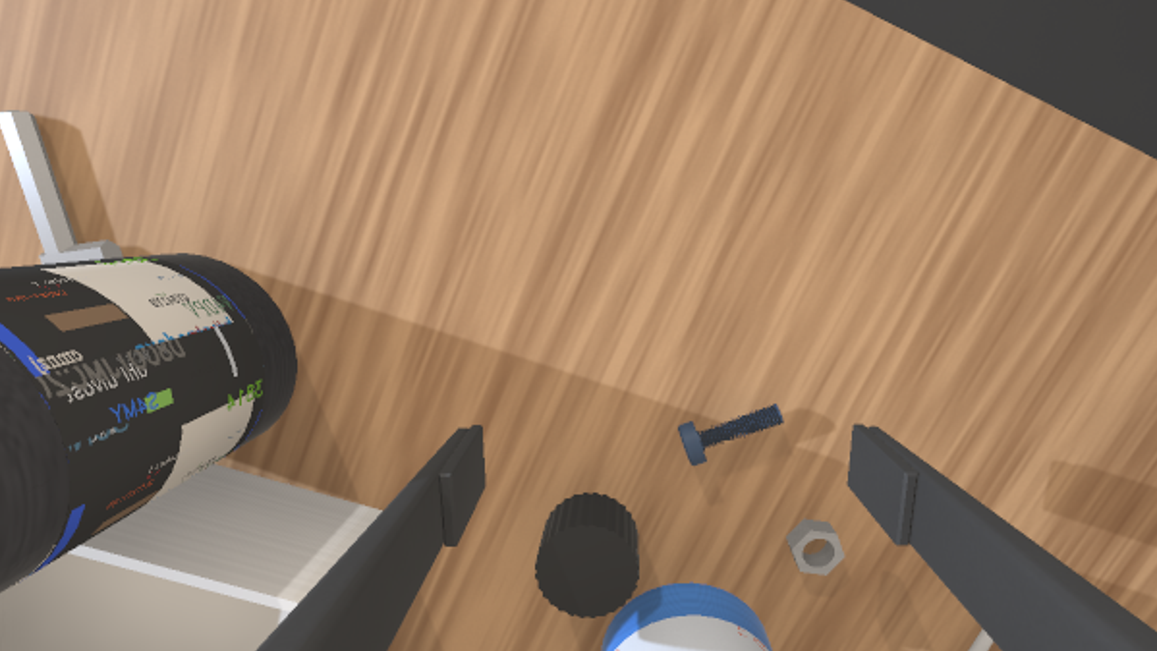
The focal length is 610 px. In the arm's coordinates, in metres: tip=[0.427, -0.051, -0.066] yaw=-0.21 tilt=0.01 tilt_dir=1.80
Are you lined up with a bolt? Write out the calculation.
Bolt: pixel (725, 431)
Where the gripper would land: (658, 408)
Gap right in the image: about 0.017 m
Gap up in the image: about -0.004 m
Image right, in the arm's axes = (cos(yaw), sin(yaw)) = (cos(-0.21), sin(-0.21)) = (0.978, -0.208)
Image up, in the arm's axes = (-sin(yaw), cos(yaw)) = (0.208, 0.978)
Move = gap right * image right + gap up * image up = 0.017 * (0.978, -0.208) + (-0.004) * (0.208, 0.978) = (0.016, -0.007) m
Goal = tip + move = (0.427, -0.051) + (0.016, -0.007) = (0.443, -0.058) m
Distance to move = sqrt(0.016^2 + (-0.007)^2) = 0.017 m
Lined up (within 0.02 m)? 0.017 < 0.02, so yes
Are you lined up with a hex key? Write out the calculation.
Hex key: pixel (47, 194)
Where the gripper would land: (658, 408)
Gap right in the image: about -0.151 m
Gap up in the image: about 0.056 m
Image right, in the arm's axes = (cos(yaw), sin(yaw)) = (cos(-0.21), sin(-0.21)) = (0.978, -0.208)
Image up, in the arm's axes = (-sin(yaw), cos(yaw)) = (0.208, 0.978)
Move = gap right * image right + gap up * image up = -0.151 * (0.978, -0.208) + 0.056 * (0.208, 0.978) = (-0.136, 0.086) m
Goal = tip + move = (0.427, -0.051) + (-0.136, 0.086) = (0.291, 0.035) m
Distance to move = sqrt((-0.136)^2 + 0.086^2) = 0.161 m
Lined up (within 0.02 m)? 0.161 >= 0.02, so no
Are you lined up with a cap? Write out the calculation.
Cap: pixel (588, 557)
Where the gripper would land: (658, 408)
Gap right in the image: about -0.018 m
Gap up in the image: about -0.035 m
Image right, in the arm's axes = (cos(yaw), sin(yaw)) = (cos(-0.21), sin(-0.21)) = (0.978, -0.208)
Image up, in the arm's axes = (-sin(yaw), cos(yaw)) = (0.208, 0.978)
Move = gap right * image right + gap up * image up = -0.018 * (0.978, -0.208) + (-0.035) * (0.208, 0.978) = (-0.025, -0.030) m
Goal = tip + move = (0.427, -0.051) + (-0.025, -0.030) = (0.402, -0.081) m
Distance to move = sqrt((-0.025)^2 + (-0.030)^2) = 0.039 m
Lined up (within 0.02 m)? 0.039 >= 0.02, so no
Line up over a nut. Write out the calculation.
Nut: pixel (823, 555)
Where the gripper would land: (658, 408)
Gap right in the image: about 0.048 m
Gap up in the image: about -0.043 m
Image right, in the arm's axes = (cos(yaw), sin(yaw)) = (cos(-0.21), sin(-0.21)) = (0.978, -0.208)
Image up, in the arm's axes = (-sin(yaw), cos(yaw)) = (0.208, 0.978)
Move = gap right * image right + gap up * image up = 0.048 * (0.978, -0.208) + (-0.043) * (0.208, 0.978) = (0.038, -0.052) m
Goal = tip + move = (0.427, -0.051) + (0.038, -0.052) = (0.465, -0.103) m
Distance to move = sqrt(0.038^2 + (-0.052)^2) = 0.064 m
Lined up before moving (within 0.02 m)? 0.064 >= 0.02, so no
